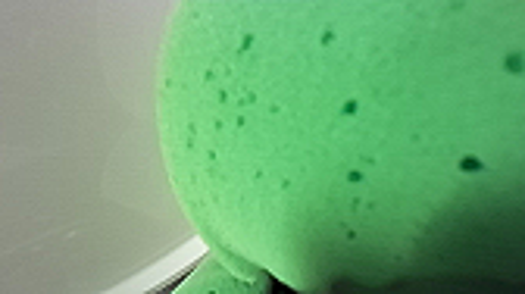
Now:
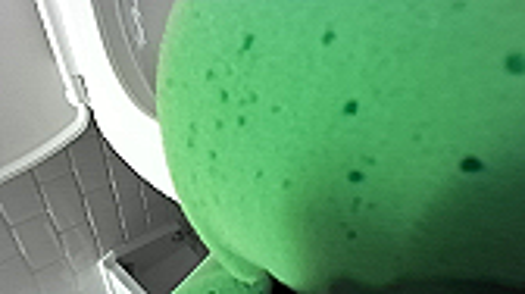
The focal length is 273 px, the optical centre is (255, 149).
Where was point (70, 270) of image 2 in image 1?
out of view
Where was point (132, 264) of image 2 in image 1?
out of view
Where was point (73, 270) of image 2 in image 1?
out of view
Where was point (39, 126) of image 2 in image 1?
[146, 241]
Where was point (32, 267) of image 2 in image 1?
out of view
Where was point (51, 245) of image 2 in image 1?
out of view
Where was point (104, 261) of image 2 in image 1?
out of view
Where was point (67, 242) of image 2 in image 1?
out of view
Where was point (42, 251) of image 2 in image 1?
out of view
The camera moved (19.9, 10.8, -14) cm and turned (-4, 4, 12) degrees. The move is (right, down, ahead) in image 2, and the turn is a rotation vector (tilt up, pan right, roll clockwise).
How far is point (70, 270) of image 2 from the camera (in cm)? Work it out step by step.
Match in image 1: out of view, so can't triangulate
Depth by eye ≈ 79.0 cm
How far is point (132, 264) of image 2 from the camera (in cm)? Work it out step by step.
Match in image 1: out of view, so can't triangulate
Depth by eye ≈ 91.4 cm
